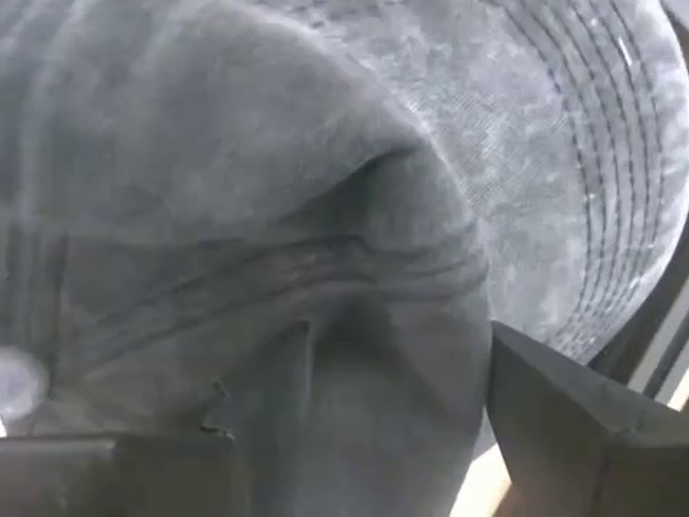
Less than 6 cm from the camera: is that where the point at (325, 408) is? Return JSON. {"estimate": false}
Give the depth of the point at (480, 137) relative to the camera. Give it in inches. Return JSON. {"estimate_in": 4.4}
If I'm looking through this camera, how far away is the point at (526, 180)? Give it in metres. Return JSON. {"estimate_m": 0.118}
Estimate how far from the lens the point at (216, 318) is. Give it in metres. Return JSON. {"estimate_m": 0.109}
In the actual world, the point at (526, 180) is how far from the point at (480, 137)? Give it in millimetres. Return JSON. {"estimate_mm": 18}
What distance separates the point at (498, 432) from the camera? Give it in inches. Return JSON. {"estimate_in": 3.6}
